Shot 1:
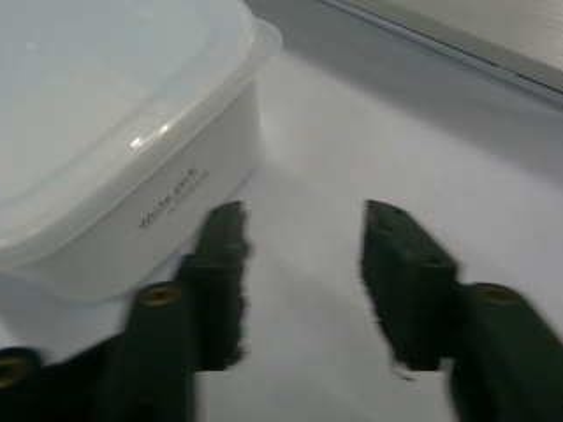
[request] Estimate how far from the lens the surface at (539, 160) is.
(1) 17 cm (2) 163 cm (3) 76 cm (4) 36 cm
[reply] 1
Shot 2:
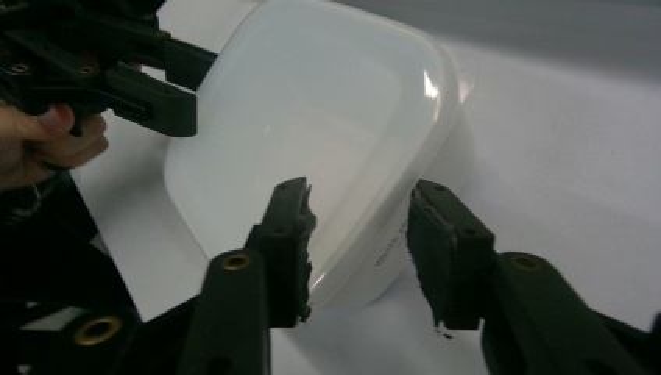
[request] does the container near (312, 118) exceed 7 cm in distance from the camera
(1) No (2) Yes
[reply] 2
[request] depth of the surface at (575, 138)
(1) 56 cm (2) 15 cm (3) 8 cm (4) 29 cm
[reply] 2
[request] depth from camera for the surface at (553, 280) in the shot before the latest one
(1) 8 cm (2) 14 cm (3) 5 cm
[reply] 2
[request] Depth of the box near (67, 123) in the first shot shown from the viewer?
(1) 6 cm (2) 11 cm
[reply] 2
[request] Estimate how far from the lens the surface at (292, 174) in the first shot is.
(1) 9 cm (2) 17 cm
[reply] 2
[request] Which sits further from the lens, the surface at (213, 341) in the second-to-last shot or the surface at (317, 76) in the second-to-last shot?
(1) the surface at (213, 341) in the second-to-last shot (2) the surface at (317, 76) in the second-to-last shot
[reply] 2
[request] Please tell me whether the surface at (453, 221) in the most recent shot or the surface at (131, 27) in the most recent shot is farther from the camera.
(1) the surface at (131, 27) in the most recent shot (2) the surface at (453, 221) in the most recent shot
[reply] 1
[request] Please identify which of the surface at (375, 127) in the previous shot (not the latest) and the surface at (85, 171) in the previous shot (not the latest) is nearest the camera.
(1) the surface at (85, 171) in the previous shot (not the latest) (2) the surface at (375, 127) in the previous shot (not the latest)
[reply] 1
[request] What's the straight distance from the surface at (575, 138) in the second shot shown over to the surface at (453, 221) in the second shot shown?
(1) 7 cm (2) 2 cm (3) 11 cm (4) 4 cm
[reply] 3
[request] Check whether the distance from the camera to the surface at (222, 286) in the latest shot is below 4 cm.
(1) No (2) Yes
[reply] 1
